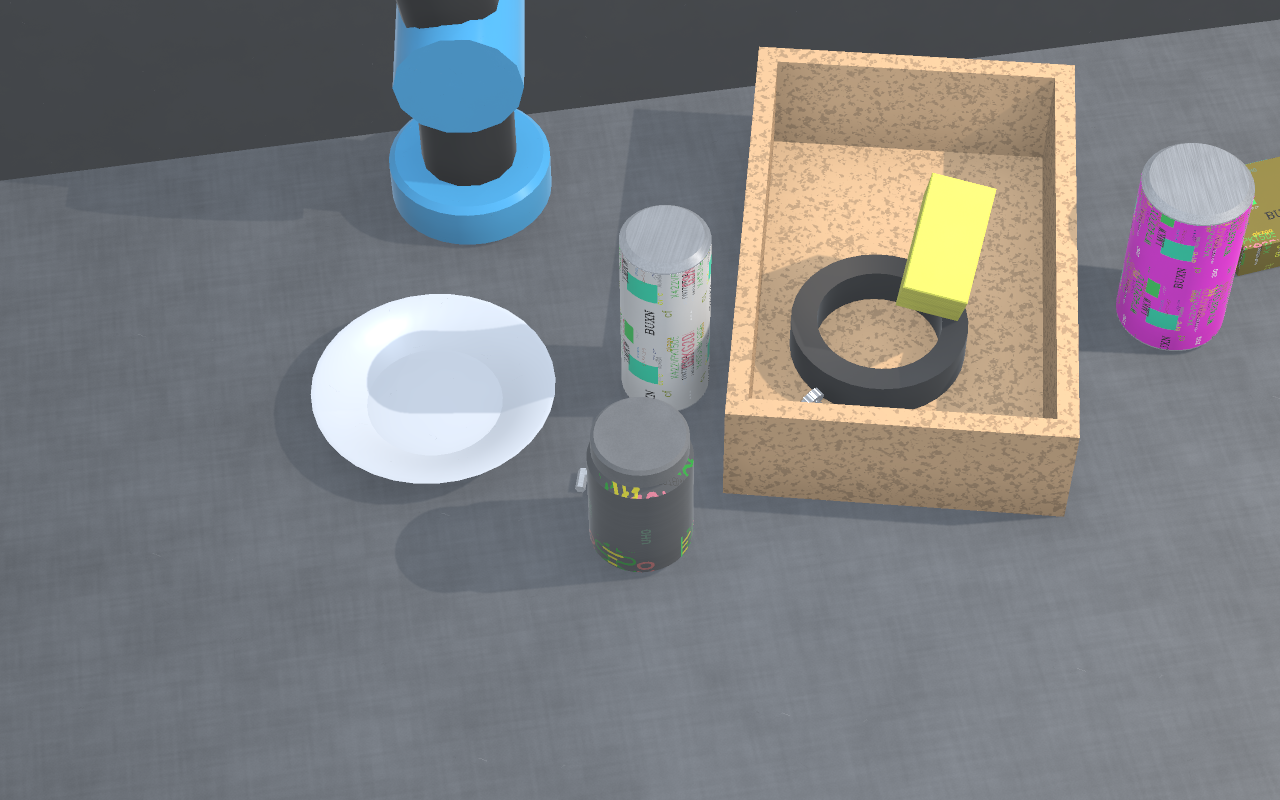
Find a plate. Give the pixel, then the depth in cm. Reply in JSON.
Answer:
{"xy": [433, 388], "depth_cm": 160.6}

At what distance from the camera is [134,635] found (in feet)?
4.921

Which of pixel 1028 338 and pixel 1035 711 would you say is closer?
pixel 1035 711

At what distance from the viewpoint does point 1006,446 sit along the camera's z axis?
1.500 meters

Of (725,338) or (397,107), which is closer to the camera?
(725,338)

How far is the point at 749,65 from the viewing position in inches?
87.57

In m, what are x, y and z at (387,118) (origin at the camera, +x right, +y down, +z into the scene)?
(-0.210, -0.234, 2.201)

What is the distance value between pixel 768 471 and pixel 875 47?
782 millimetres

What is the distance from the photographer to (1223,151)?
156.1 cm

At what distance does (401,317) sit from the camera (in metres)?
1.627

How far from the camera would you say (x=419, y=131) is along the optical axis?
5.478 ft

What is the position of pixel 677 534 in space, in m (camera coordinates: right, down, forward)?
(0.021, 0.076, 1.502)

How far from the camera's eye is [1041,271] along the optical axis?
1.662 meters

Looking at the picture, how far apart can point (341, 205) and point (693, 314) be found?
295 millimetres

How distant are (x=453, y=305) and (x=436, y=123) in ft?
0.369

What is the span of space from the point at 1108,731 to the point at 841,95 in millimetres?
466

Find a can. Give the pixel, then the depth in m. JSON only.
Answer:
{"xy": [665, 305], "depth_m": 1.515}

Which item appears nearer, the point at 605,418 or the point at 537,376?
the point at 605,418

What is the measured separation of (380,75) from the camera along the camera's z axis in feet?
7.093
